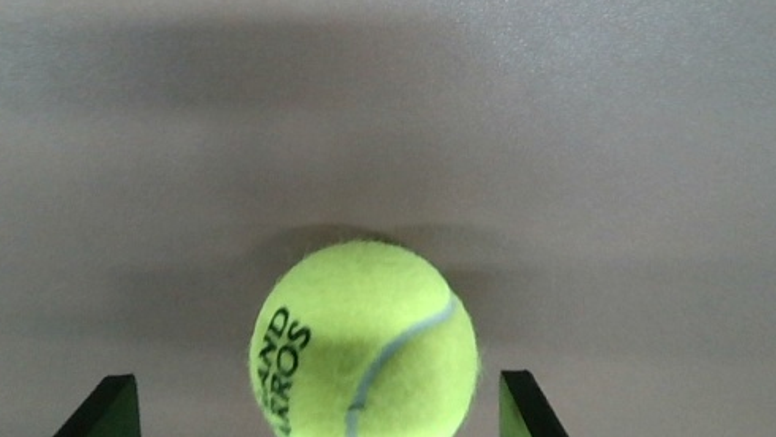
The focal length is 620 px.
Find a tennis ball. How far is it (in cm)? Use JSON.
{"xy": [365, 357], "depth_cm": 14.7}
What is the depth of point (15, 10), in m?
0.195
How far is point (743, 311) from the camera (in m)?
0.198
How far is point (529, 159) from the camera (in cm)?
19.3
